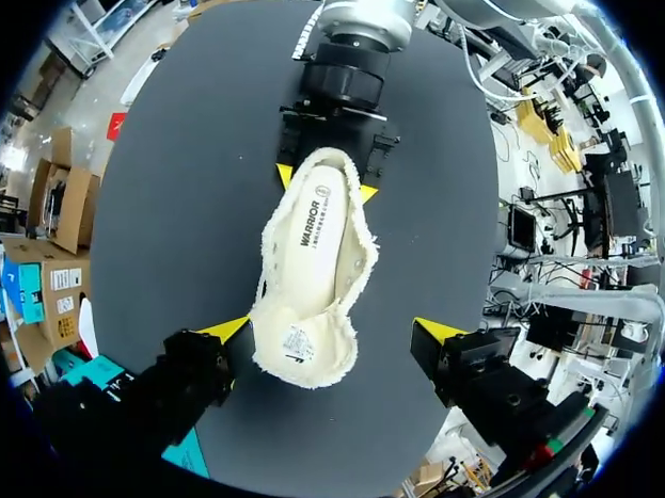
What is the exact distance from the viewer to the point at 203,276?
0.256m

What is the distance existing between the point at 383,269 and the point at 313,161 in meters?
0.158

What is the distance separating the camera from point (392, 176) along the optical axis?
286 millimetres

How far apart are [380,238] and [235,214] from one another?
0.186 metres

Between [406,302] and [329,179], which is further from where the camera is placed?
[406,302]

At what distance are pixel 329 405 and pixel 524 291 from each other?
1074 millimetres

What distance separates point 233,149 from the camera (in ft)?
0.846

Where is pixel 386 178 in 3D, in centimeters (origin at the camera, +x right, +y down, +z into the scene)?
(7.3, -9.4, 28.5)

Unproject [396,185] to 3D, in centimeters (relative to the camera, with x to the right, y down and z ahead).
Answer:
(8.6, -8.6, 28.7)

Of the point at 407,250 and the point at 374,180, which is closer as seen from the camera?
the point at 374,180

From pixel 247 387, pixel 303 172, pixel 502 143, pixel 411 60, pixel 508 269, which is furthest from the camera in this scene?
pixel 502 143

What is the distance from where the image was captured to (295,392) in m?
0.272

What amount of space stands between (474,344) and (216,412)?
38.3cm

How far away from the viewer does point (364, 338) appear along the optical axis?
0.927 ft

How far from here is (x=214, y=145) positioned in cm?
25.4

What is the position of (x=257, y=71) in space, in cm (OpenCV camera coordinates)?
(-11.9, -27.7, 25.9)

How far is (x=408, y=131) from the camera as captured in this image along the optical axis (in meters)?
0.290

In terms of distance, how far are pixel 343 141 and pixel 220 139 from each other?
0.169 m

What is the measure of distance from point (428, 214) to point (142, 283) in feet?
1.405

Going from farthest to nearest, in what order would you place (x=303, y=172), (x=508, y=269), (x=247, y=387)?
(x=508, y=269) → (x=247, y=387) → (x=303, y=172)

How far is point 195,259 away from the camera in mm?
254

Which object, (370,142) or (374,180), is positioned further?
(370,142)

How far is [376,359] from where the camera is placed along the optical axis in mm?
286
